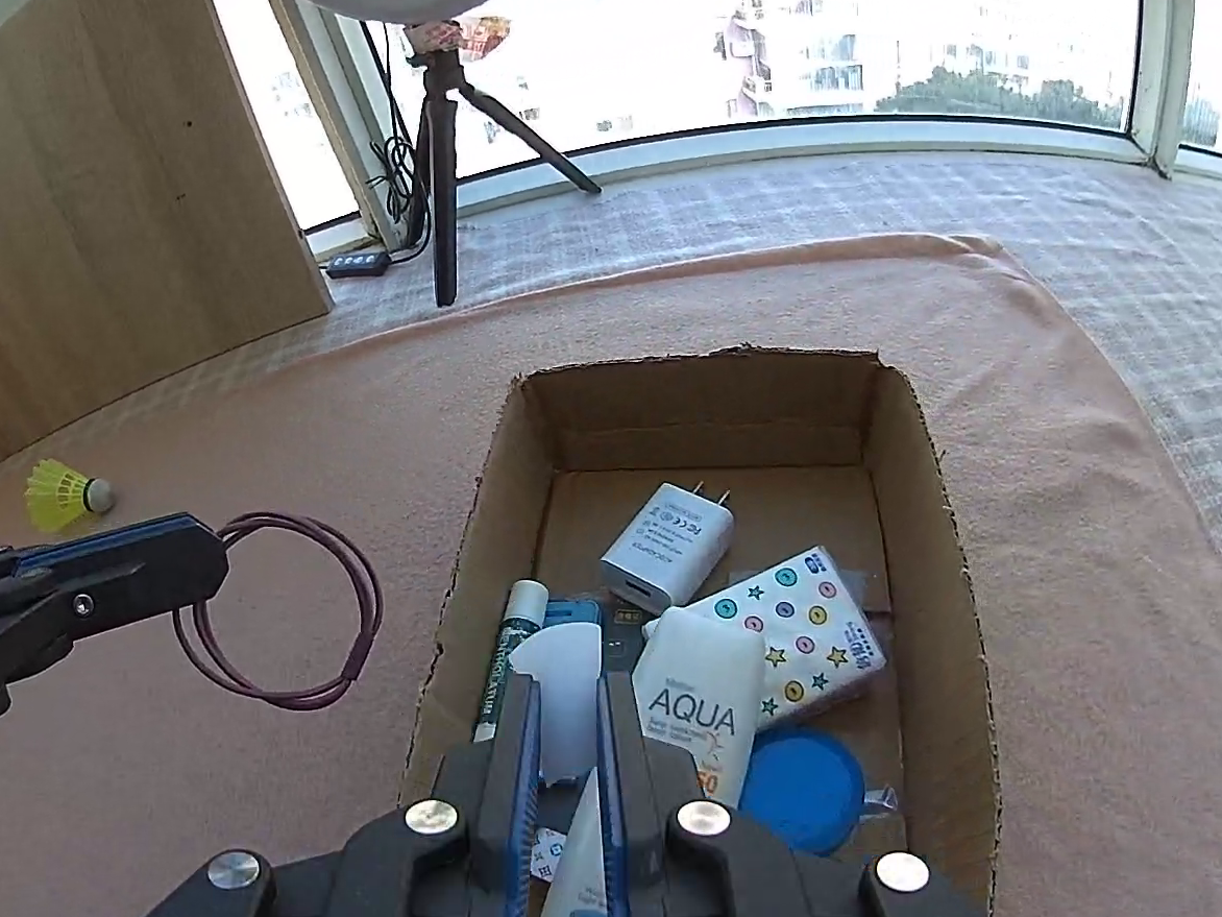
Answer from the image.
- Which of the two, the yellow shuttlecock at (55,492) or the round blue lid at (803,789), is further from the camera?
- The yellow shuttlecock, I'd say.
- Between the black tripod at (444,73) and the cardboard box at (821,450), which is at greater depth?
- The black tripod is further.
- Measure the white charger at (664,553) for me, longest side.
- Around 5.2 cm, longest side.
